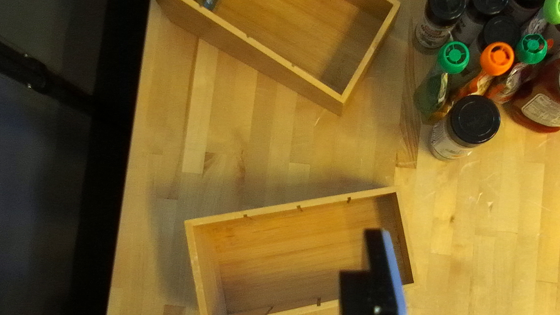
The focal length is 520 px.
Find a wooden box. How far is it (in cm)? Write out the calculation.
Pixel: (271, 253)
Edges: (193, 277), (405, 238)
Apparent size = sqrt((405 - 193)**2 + (277 - 238)**2) = 216 px
True size ~ 26.2 cm
Distance from the camera = focal length * true size / apparent size = 520 * 26.2 / 216 = 63.1 cm
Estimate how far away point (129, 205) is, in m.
0.69
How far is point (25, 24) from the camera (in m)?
0.71
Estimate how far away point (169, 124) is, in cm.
69.2
